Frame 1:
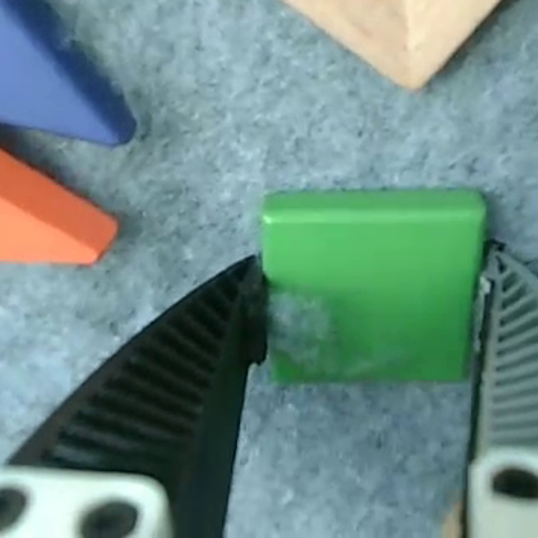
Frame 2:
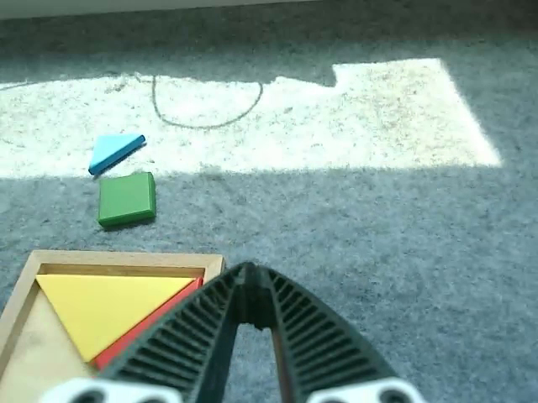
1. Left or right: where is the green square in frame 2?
Left
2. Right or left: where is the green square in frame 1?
Right
